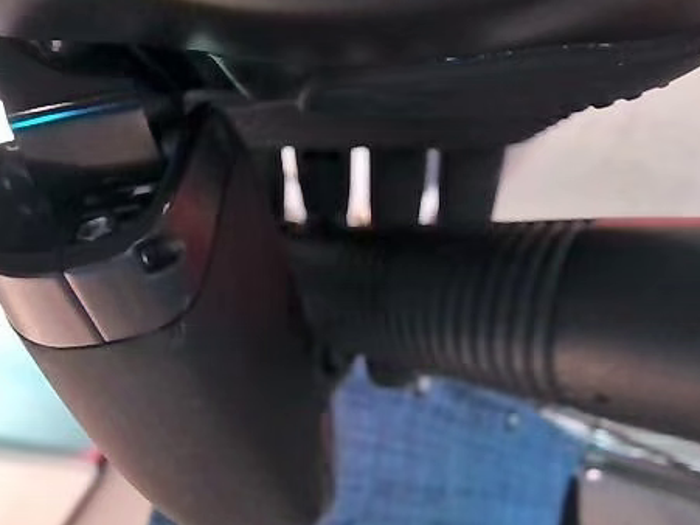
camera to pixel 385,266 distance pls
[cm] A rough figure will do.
9
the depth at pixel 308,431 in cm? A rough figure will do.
8
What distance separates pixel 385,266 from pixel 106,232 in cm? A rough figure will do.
5
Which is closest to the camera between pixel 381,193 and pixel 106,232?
pixel 106,232
